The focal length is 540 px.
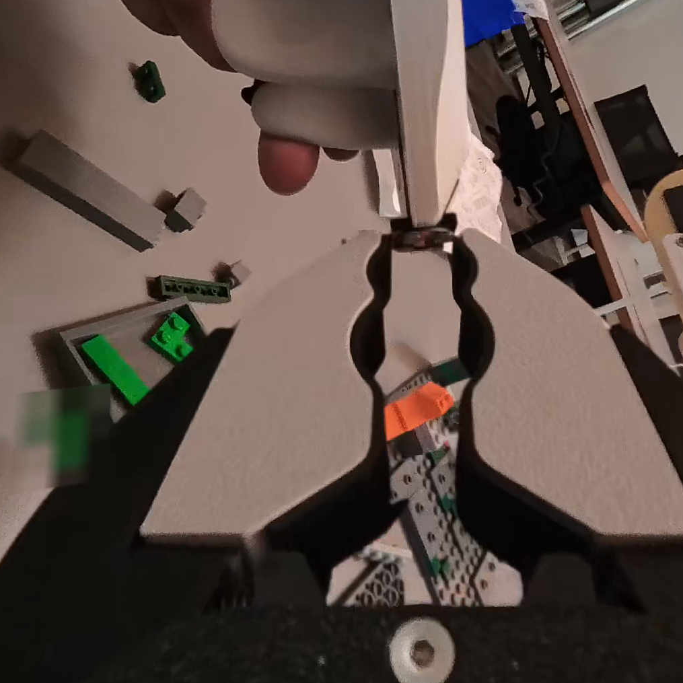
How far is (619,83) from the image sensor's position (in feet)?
13.863

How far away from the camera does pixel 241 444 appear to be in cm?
7.9

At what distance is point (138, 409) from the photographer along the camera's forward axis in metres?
0.086

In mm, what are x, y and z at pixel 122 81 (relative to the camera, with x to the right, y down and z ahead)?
(-88, -111, 230)

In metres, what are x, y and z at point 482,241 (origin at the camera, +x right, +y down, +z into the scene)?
(0.032, -0.023, 0.114)

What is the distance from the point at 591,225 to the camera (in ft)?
5.054

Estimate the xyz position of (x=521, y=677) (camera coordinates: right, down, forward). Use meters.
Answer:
(0.017, 0.029, 0.050)

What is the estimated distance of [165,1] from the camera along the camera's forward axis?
0.151 meters

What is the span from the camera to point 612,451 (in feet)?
0.231

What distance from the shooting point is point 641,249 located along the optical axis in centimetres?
399.3

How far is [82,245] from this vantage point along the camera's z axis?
19.7 centimetres

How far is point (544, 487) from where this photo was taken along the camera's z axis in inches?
2.68
